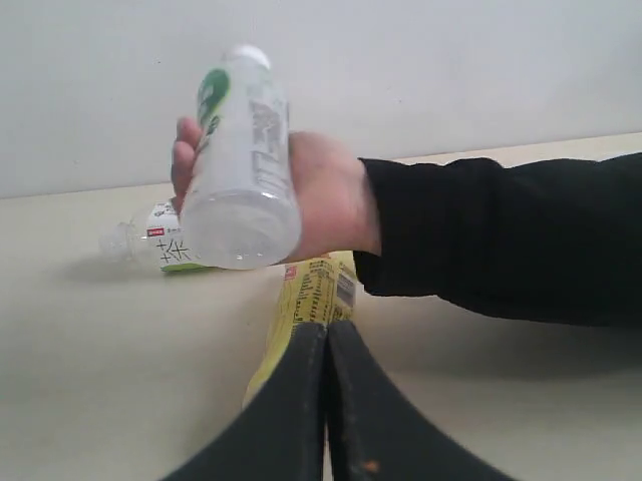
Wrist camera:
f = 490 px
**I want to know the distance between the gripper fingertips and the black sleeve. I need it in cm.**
18.8 cm

